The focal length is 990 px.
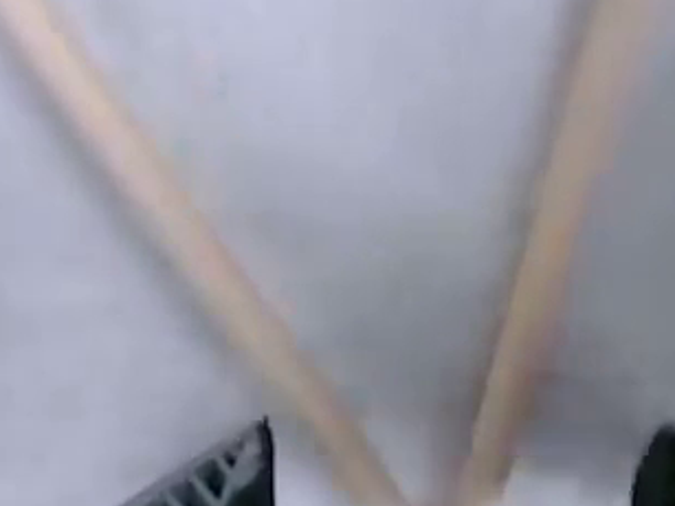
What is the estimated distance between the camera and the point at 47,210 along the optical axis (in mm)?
118

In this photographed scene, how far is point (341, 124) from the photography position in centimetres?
11.3

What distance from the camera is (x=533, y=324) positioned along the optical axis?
0.120m

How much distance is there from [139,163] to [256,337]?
25mm

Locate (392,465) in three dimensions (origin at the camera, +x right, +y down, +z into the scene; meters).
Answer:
(0.007, 0.027, 0.127)

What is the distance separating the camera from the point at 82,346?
12.4 cm

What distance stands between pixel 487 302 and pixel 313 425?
2.7cm

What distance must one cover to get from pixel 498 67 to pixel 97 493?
2.95 inches

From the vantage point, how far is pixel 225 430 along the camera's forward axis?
4.99 inches

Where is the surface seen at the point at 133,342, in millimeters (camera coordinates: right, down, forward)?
(-26, 11, 123)

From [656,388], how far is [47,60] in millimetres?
82

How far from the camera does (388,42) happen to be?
11.0cm

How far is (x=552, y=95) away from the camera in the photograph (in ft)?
0.366

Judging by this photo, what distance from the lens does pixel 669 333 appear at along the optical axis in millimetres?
119

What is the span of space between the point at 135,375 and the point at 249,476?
0.022 m

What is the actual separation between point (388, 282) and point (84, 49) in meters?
0.044

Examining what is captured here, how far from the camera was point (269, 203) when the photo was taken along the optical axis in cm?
11.6

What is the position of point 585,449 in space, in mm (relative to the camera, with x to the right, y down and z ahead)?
(31, 25, 125)
